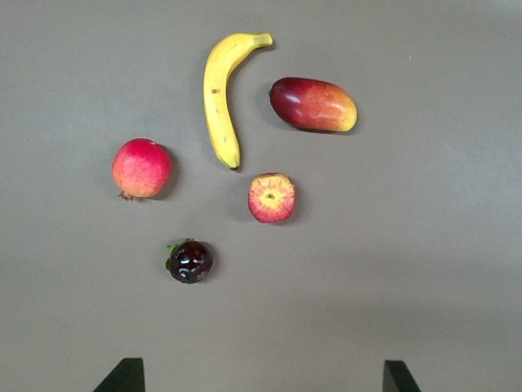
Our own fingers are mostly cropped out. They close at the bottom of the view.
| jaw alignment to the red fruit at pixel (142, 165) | 0.180 m to the left, 0.111 m up. |
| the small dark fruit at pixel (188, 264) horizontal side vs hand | Left. |
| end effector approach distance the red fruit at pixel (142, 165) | 0.371 m. |
